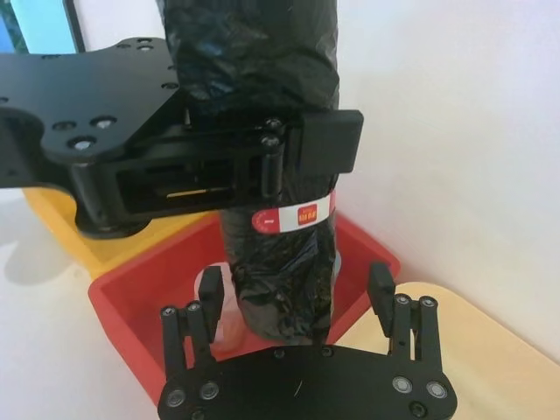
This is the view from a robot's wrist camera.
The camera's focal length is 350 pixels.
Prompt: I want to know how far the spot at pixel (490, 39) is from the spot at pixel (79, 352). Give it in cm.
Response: about 42 cm

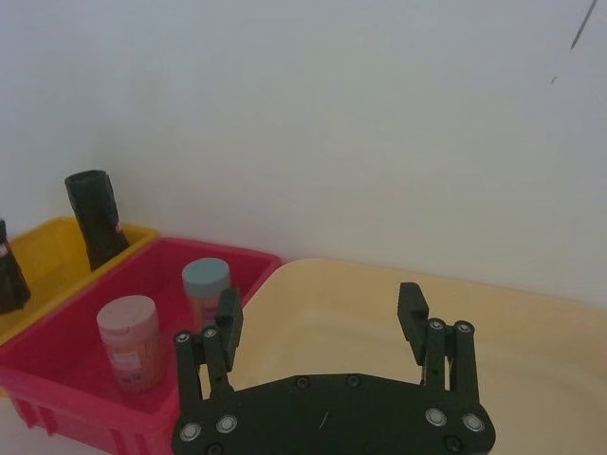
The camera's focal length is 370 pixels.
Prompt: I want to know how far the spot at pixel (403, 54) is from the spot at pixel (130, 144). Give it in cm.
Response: about 34 cm

